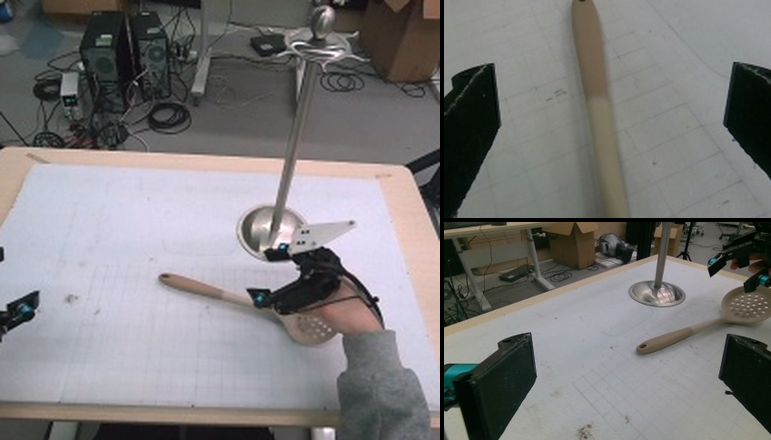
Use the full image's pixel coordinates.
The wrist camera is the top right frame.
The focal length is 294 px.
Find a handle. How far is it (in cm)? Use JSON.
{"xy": [596, 69], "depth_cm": 22.2}
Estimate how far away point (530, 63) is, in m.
0.241
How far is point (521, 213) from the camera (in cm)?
17.2
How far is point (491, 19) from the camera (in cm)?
27.7
